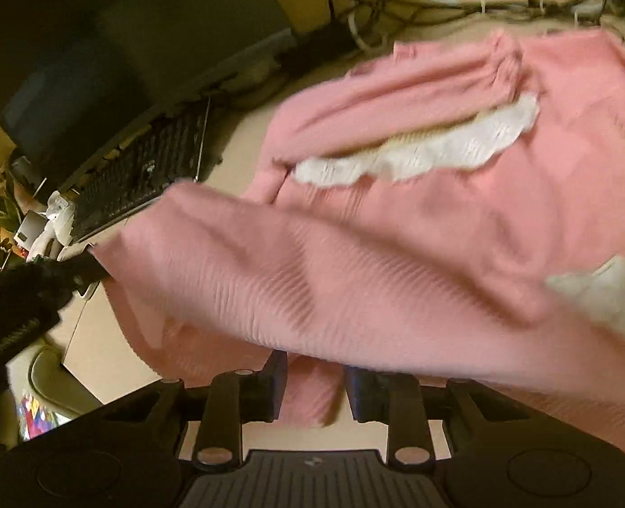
> If I'm looking through this camera, how far away is the white label @ (602, 298) in cm?
Depth: 11.6 centimetres.
> If I'm looking through this camera, how far away is pixel (72, 307) in cm?
Depth: 43.2 centimetres.
> If I'm looking through this camera, how far away is pixel (344, 136) in cm?
Depth: 24.5 centimetres.
> If I'm looking through this camera, how far away is pixel (385, 184) in cm?
Depth: 21.9 centimetres.
> If I'm looking through this camera, how far away is pixel (476, 22) in cm?
Depth: 32.1 centimetres.
